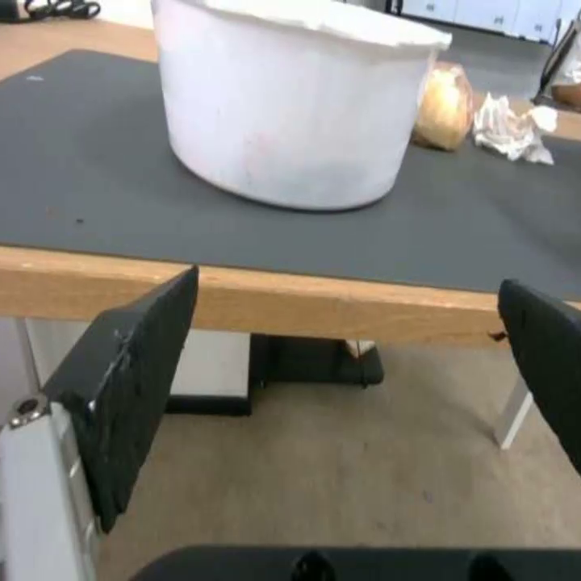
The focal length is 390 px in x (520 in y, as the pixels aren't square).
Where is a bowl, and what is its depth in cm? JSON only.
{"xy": [293, 106], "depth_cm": 22.1}
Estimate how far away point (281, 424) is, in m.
1.162
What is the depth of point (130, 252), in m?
0.203
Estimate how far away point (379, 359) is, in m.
1.388
